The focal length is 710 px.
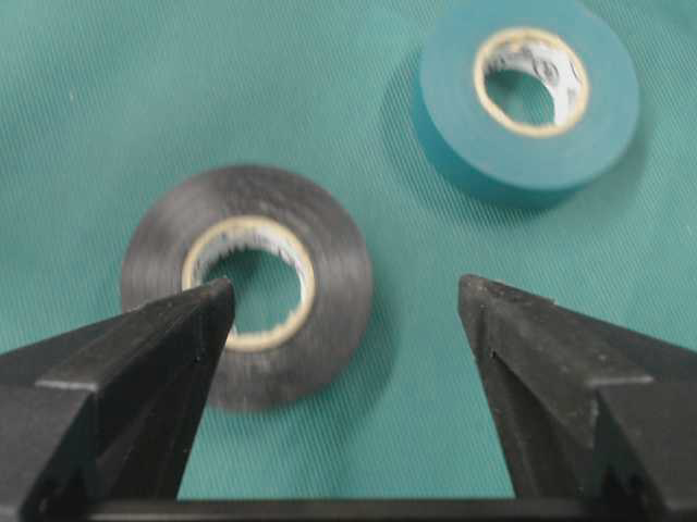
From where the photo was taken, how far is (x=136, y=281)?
7.54 inches

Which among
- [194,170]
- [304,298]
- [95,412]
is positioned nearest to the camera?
[95,412]

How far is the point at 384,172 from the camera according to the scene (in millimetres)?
228

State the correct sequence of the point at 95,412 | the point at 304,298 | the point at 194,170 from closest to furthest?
1. the point at 95,412
2. the point at 304,298
3. the point at 194,170

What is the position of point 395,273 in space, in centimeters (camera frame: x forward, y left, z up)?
(22.0, -1.6, 0.0)

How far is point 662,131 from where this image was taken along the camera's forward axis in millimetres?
241

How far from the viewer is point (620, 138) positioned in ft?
0.713

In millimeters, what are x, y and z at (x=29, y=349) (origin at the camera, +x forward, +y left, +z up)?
(104, 46, -11)

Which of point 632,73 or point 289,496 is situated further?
point 632,73

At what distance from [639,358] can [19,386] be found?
82mm

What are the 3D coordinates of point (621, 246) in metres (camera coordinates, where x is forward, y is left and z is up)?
(0.229, -0.090, 0.008)

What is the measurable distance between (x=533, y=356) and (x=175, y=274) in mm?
113

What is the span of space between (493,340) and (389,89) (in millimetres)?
128

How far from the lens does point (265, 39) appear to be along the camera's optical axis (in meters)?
0.236

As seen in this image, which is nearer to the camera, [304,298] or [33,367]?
[33,367]

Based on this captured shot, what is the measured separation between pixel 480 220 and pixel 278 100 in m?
0.076

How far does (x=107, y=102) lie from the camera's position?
0.738ft

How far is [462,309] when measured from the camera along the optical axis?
0.154 m

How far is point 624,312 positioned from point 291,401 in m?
0.110

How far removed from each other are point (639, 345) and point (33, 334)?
0.550ft

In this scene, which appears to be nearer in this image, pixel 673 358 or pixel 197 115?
pixel 673 358

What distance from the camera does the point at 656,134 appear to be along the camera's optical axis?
0.788ft

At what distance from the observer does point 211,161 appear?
22.3cm
